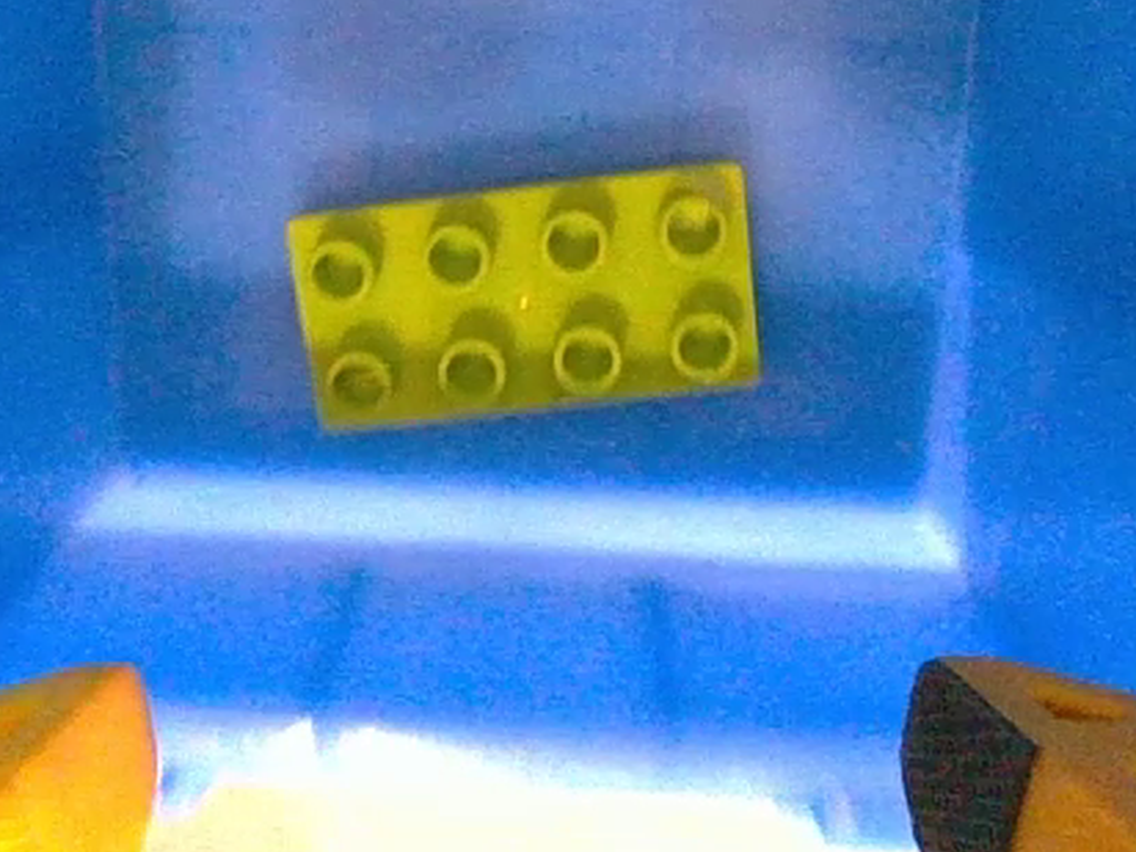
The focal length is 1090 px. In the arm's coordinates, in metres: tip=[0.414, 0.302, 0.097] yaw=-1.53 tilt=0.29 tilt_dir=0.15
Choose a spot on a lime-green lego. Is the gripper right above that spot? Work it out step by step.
Lime-green lego: pixel (528, 296)
Spot straight below the gripper: (543, 458)
Offset right in the picture ~ -0.002 m
Offset up in the picture ~ 0.026 m
Picture right, in the arm's axes = (cos(yaw), sin(yaw)) = (cos(-1.53), sin(-1.53)) = (0.041, -0.999)
Picture up, in the arm's axes = (-sin(yaw), cos(yaw)) = (0.999, 0.041)
Move = offset right * picture right + offset up * picture up = -0.002 * (0.041, -0.999) + 0.026 * (0.999, 0.041) = (0.026, 0.003) m
Goal = tip + move = (0.414, 0.302) + (0.026, 0.003) = (0.440, 0.305) m
Distance to move = sqrt(0.026**2 + 0.003**2) = 0.026 m
Lined up (within 0.02 m)? 0.026 >= 0.02, so no
